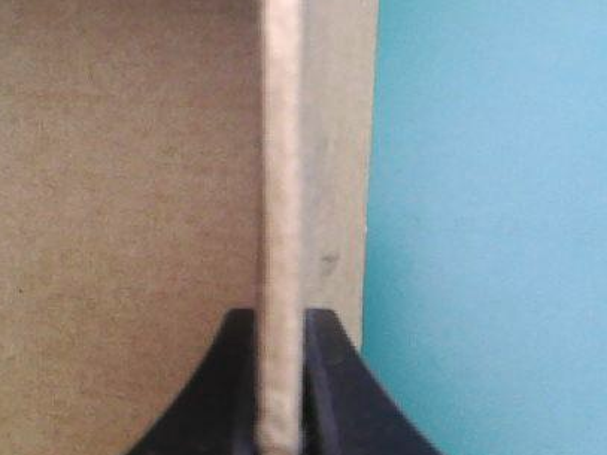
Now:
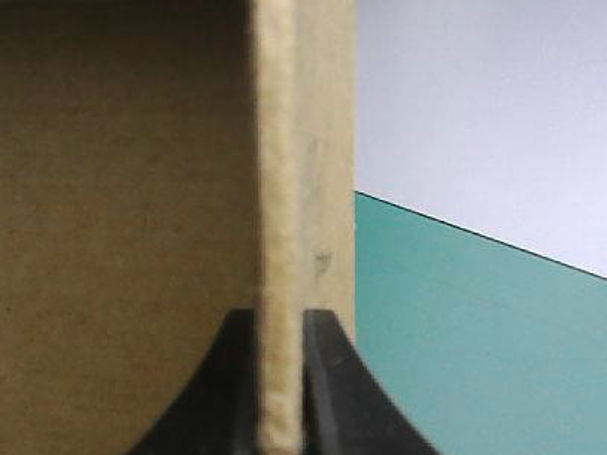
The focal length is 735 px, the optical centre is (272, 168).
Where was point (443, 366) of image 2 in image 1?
[515, 27]
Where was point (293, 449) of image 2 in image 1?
moved
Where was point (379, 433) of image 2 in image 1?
on the gripper
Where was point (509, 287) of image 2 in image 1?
out of view
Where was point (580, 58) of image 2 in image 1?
out of view
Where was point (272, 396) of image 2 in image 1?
moved
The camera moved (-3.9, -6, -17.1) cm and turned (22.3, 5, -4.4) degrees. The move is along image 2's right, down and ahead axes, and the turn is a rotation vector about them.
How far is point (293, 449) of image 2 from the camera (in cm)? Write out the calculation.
Match in image 1: it moved, so can't triangulate
Depth ≈ 9.3 cm
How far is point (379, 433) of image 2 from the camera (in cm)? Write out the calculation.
Match in image 1: it moves with the camera, so can't triangulate
Depth ≈ 8.2 cm
